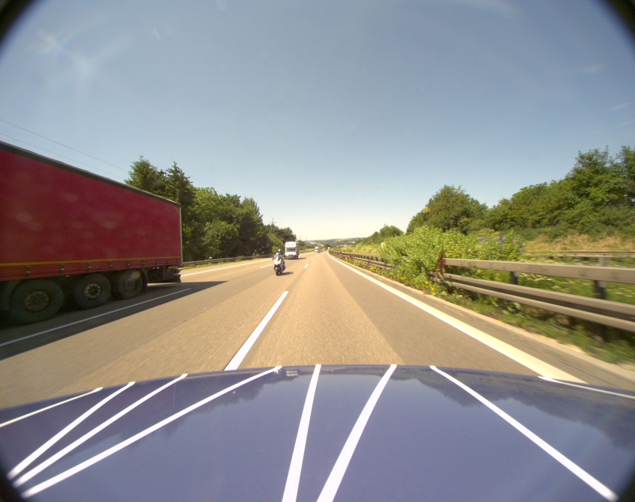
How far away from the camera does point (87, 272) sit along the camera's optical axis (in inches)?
250

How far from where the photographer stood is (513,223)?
36090 millimetres

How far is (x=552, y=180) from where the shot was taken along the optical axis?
47.9 metres

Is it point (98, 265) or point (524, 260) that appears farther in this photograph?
point (98, 265)

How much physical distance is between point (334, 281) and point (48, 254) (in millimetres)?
9971

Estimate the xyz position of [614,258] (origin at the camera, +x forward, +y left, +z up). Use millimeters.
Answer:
(4068, -5392, -102)

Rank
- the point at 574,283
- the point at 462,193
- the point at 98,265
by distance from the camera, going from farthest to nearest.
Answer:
the point at 462,193 → the point at 98,265 → the point at 574,283

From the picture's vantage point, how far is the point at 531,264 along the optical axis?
6.21 m

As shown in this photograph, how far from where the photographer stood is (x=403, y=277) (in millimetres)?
8363

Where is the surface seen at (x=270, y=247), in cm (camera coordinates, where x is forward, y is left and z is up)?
(7027, 1518, 190)

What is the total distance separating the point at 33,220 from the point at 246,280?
8.52 meters

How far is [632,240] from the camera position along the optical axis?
759 inches

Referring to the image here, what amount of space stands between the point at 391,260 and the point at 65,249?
1138 centimetres

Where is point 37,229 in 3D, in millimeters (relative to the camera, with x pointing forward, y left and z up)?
(5258, 6636, 566)

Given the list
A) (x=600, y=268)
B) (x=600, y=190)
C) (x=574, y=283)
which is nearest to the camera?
(x=574, y=283)

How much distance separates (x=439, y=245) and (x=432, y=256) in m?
0.51

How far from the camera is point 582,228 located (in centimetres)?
2433

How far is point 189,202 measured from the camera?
109ft

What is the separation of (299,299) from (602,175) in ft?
132

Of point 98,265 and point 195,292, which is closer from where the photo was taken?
point 98,265

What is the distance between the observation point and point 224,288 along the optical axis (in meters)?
10.3

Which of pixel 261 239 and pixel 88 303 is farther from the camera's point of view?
pixel 261 239

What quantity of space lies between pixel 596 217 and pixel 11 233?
41076mm
